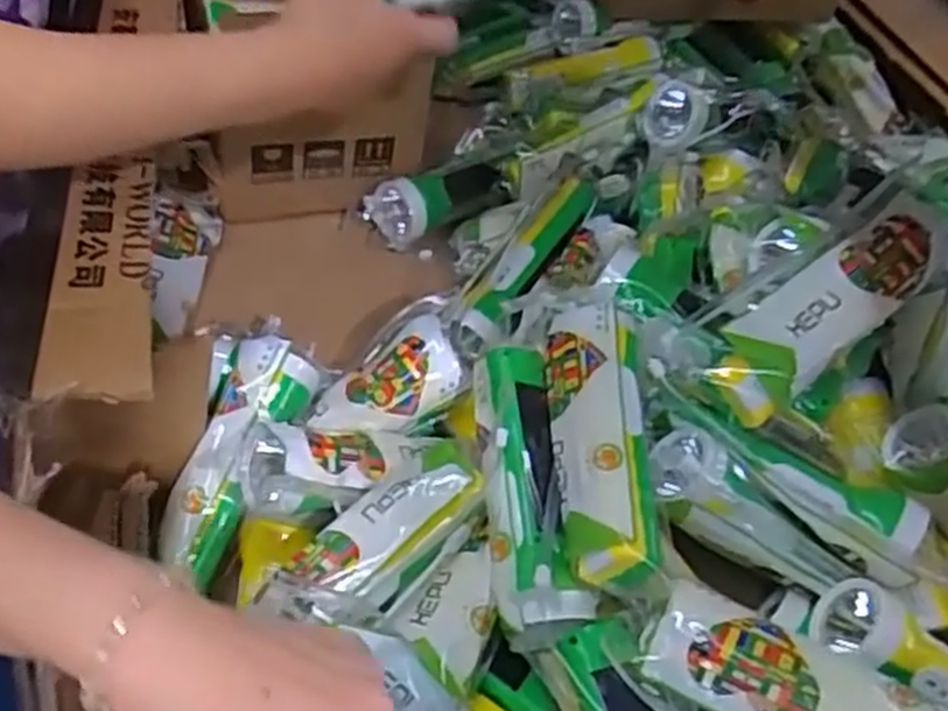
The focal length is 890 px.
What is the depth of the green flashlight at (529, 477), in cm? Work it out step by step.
Endpoints: (490, 350), (554, 637)
True size ≈ 17.2 cm
Size in the image = sqrt((554 - 490)^2 + (637 - 350)^2) = 294 px
Distance from the camera = focal length * true size / size in the image = 890 * 17.2 / 294 = 52.1 cm
